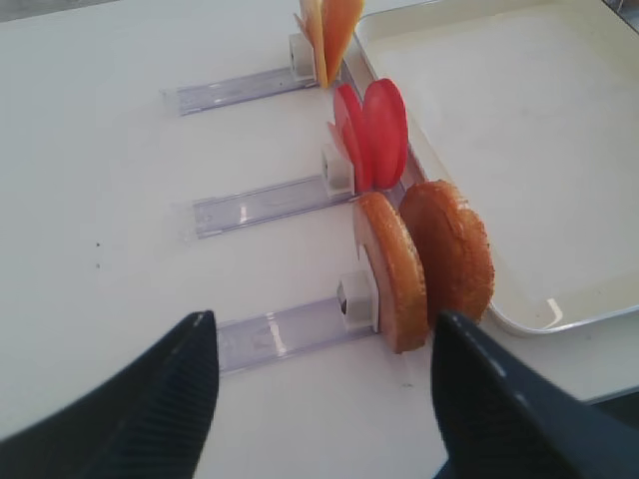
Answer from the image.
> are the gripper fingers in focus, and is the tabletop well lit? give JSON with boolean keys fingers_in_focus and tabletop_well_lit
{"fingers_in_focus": false, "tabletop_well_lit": true}
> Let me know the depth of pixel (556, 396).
0.080 meters
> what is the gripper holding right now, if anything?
The gripper isn't holding anything.
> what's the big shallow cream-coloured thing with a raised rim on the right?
a tray
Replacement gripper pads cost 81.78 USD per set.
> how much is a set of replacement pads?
81.78 USD
